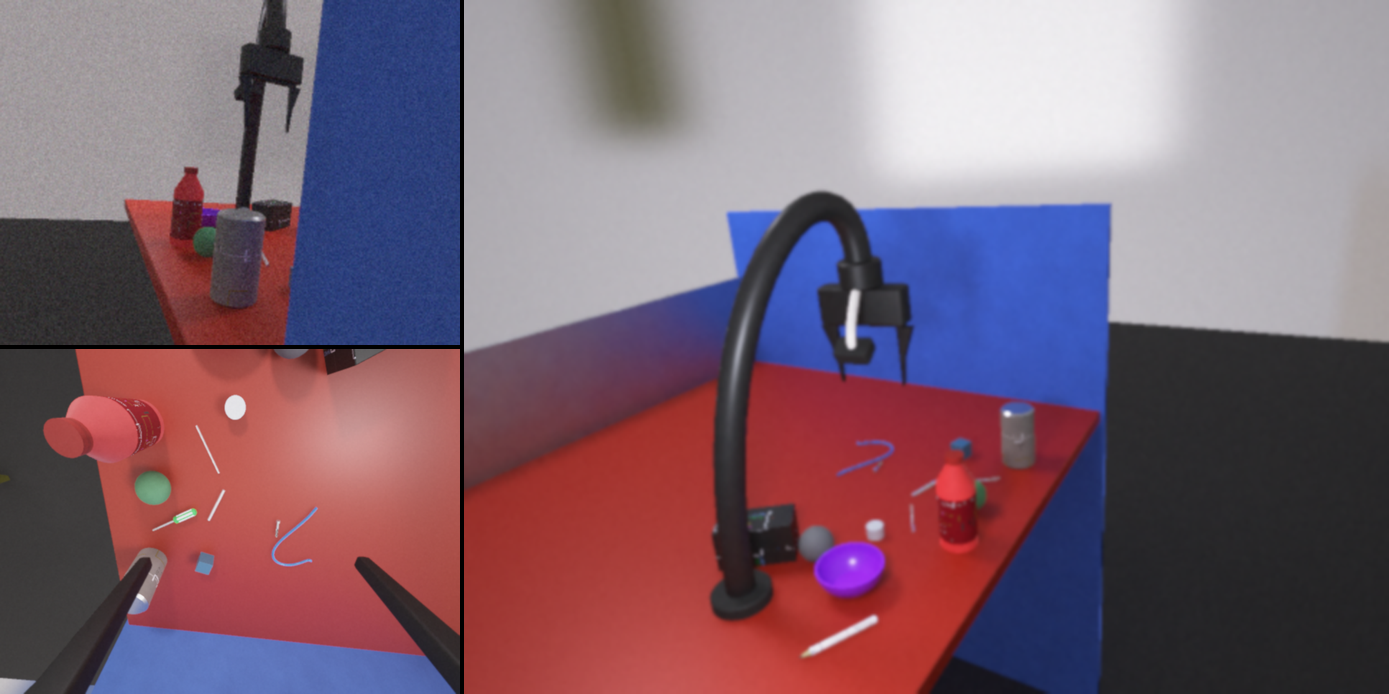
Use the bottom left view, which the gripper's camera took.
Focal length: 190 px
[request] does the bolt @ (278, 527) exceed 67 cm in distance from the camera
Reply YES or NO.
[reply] NO
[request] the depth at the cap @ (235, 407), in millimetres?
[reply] 260 mm
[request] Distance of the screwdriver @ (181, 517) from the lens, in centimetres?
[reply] 36.1 cm
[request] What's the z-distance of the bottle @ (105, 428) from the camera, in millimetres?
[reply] 175 mm
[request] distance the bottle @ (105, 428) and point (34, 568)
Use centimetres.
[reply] 245.1 cm
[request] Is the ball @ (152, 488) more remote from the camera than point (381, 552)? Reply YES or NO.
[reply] NO
